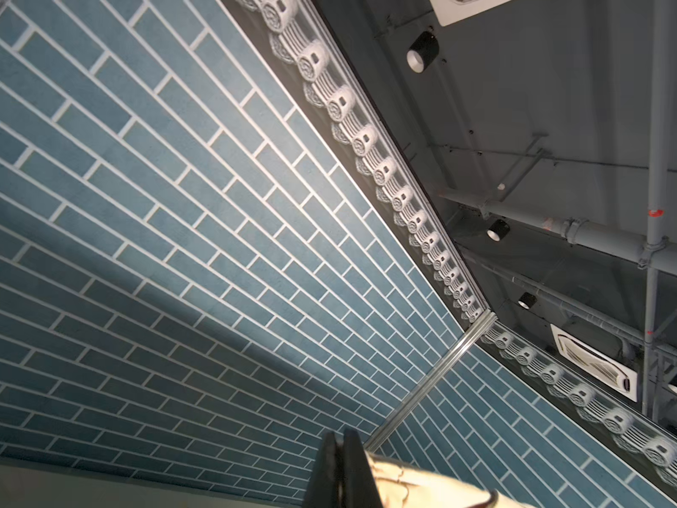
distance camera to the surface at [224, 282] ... 568 millimeters
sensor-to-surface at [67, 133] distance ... 392 millimeters
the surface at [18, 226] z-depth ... 403 millimeters
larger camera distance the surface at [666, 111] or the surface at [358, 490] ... the surface at [666, 111]
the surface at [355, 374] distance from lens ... 856 millimeters
